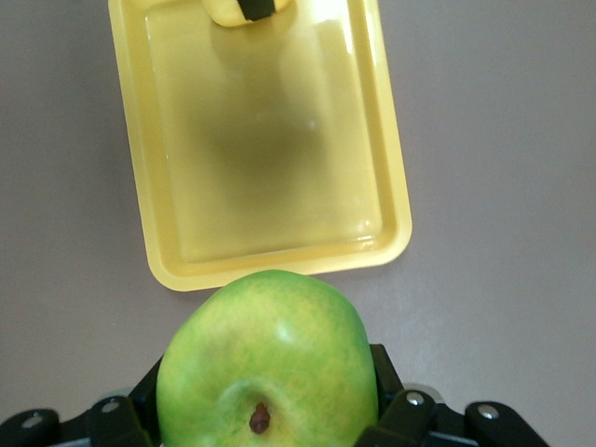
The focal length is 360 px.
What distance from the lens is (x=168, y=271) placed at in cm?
36.1

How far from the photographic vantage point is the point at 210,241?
383mm

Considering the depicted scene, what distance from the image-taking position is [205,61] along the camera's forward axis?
37.9 centimetres

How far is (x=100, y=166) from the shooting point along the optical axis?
0.401m

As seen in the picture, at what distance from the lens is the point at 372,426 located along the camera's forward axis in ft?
0.292

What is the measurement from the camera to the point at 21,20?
16.02 inches

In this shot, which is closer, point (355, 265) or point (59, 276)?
point (355, 265)

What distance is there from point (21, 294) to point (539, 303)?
0.563m

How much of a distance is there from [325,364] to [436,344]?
0.295 meters

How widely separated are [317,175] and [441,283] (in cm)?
16.7

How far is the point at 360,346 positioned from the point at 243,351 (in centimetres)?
4.0

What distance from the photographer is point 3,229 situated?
0.416 meters

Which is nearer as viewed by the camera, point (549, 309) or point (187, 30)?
point (549, 309)

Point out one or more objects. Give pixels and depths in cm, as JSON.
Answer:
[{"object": "green-yellow apple", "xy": [271, 358], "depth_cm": 11.2}]

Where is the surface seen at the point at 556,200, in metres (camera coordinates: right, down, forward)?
(0.251, -0.024, 0.349)

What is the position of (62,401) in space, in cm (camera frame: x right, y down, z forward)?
(-27.4, 20.4, 41.2)

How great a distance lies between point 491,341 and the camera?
0.359 metres

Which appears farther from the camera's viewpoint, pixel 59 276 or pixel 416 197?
pixel 59 276
